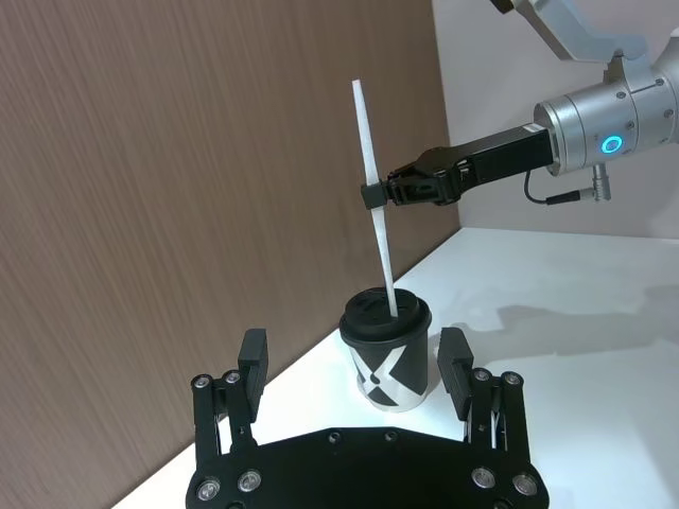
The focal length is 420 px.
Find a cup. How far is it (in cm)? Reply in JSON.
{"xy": [387, 347], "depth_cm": 37.6}
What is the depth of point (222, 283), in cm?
45.4
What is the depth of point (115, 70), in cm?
35.2
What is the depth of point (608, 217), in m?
0.683
